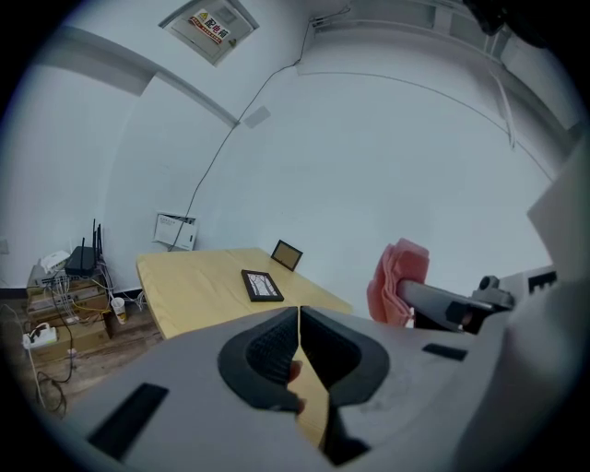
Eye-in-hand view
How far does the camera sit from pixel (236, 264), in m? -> Its depth is about 0.53 m.
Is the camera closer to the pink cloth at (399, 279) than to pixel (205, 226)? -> Yes
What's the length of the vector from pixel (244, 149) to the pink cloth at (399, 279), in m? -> Around 1.18 m.
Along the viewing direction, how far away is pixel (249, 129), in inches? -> The depth is 37 in.
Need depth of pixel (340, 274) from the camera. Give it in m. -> 0.63 m from the camera.
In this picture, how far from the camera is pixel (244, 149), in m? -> I'd say 0.93 m.
